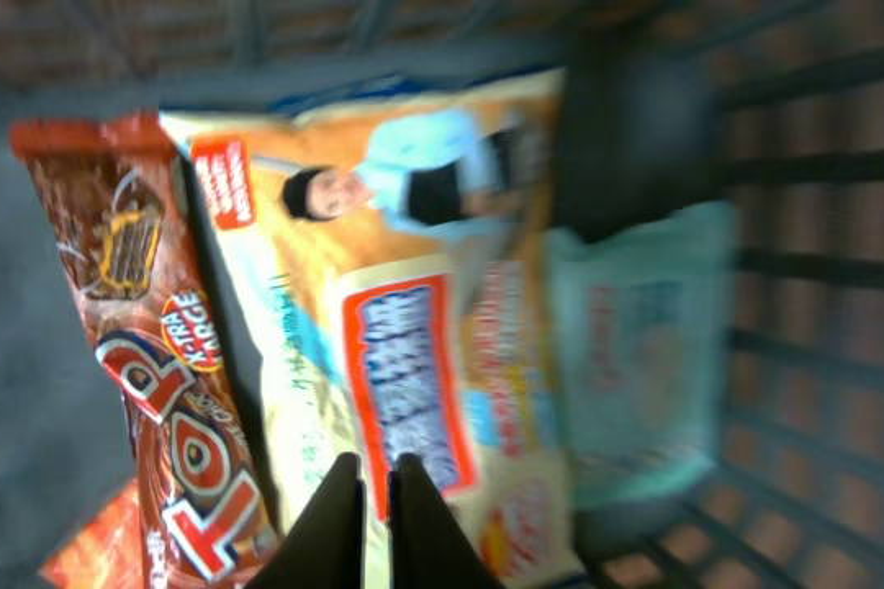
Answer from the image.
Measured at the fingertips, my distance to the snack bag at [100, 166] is 14.0 cm.
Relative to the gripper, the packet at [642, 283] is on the right.
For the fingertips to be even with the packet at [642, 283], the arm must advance 12.3 cm.
